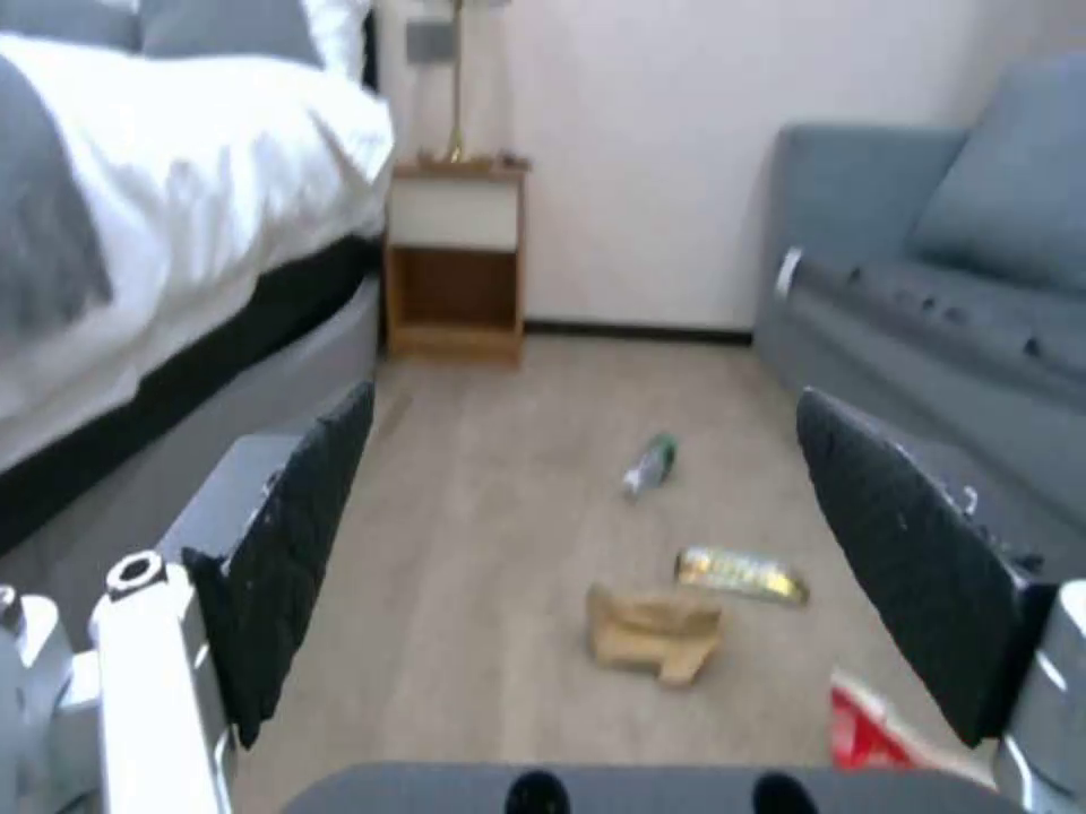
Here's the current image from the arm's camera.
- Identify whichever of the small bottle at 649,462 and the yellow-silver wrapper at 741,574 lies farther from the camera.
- The small bottle.
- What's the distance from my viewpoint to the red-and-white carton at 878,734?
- Approximately 23.7 inches.
